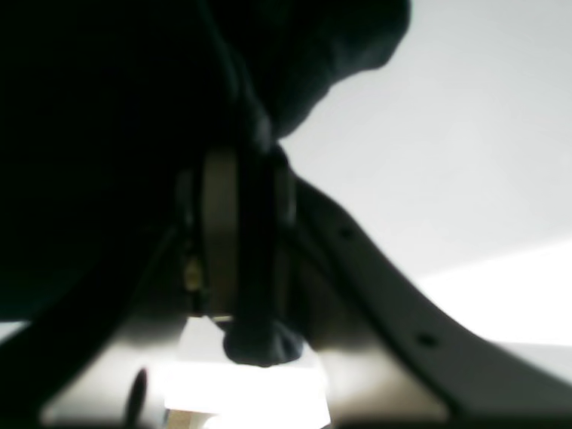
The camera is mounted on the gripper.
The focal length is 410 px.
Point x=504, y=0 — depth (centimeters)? 15.1 cm
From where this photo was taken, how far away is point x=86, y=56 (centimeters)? 11.3 cm
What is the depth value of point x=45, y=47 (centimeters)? 11.2 cm
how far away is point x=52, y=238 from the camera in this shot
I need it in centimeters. 12.9 cm
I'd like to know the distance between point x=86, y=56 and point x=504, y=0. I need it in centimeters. 14.4 cm
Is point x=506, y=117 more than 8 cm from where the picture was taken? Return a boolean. true
